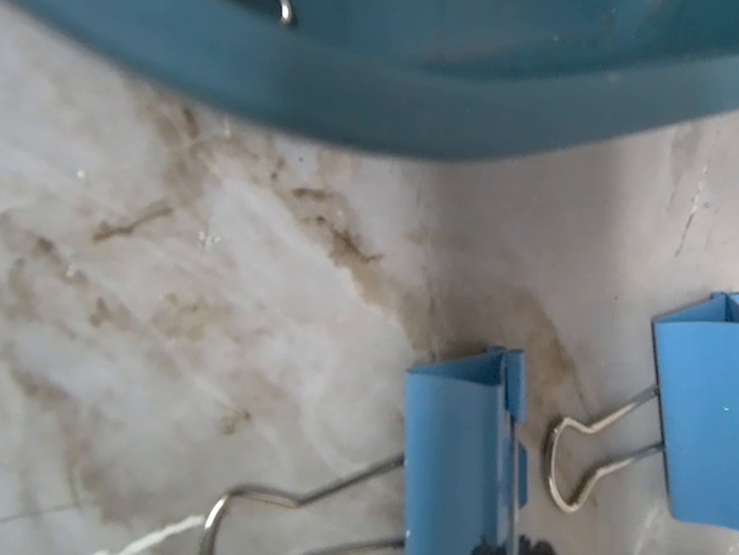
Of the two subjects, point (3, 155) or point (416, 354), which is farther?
point (416, 354)

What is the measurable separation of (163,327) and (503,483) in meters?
0.060

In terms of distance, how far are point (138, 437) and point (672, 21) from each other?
0.132 m

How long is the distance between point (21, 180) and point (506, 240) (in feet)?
0.268

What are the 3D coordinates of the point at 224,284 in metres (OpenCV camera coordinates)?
(-0.022, 0.001, 0.105)

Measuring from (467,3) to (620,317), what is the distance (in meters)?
0.079

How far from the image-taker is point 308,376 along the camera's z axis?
11.1 centimetres

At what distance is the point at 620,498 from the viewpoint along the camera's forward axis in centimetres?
14.3

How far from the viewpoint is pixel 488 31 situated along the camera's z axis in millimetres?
115

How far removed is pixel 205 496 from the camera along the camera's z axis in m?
0.106

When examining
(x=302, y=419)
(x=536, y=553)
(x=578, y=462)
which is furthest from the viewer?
(x=578, y=462)

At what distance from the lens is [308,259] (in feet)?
0.359

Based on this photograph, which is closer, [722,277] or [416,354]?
[416,354]

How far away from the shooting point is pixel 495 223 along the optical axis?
0.123 meters

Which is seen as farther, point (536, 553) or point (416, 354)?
point (416, 354)

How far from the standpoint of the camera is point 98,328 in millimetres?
99

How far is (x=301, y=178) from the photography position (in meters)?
0.108

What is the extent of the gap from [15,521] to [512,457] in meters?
0.073

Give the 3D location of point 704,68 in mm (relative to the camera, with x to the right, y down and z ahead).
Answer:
(34, -20, 54)

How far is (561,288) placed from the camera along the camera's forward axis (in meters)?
0.131

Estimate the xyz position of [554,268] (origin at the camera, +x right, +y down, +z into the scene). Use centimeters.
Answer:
(4.3, -0.2, 13.0)

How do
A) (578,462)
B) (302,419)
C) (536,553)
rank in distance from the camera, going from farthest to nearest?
(578,462)
(302,419)
(536,553)
